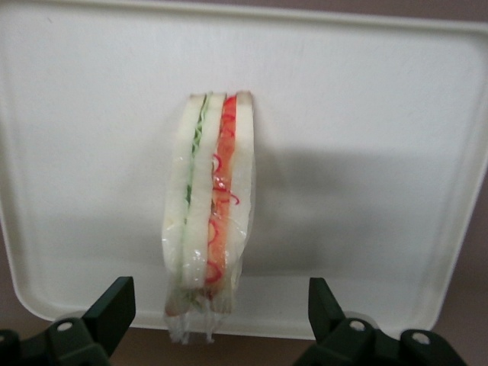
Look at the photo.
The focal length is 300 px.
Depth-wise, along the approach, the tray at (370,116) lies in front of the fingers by 7 centimeters.
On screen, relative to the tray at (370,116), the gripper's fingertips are lower.
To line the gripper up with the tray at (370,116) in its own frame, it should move 11 centimeters right and 9 centimeters up.
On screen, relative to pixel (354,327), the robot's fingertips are higher.
